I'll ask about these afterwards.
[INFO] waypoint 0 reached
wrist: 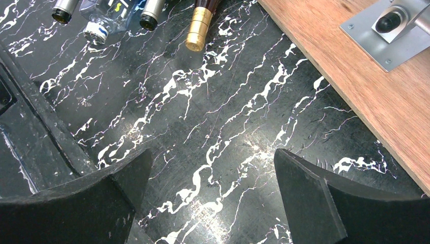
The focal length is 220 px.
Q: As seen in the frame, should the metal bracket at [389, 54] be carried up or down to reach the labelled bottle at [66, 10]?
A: Up
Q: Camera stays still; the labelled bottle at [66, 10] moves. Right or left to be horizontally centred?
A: Right
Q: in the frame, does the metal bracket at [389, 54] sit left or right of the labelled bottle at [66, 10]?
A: Right
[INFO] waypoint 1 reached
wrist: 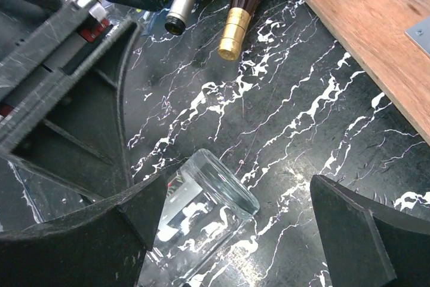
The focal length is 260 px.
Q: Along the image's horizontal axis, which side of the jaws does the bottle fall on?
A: Left
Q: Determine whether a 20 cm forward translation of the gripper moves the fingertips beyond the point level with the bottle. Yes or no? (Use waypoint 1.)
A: No
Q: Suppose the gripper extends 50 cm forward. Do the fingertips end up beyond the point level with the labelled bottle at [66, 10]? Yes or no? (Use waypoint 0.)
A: Yes
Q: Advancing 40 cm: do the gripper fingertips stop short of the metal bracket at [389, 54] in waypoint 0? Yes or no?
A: No
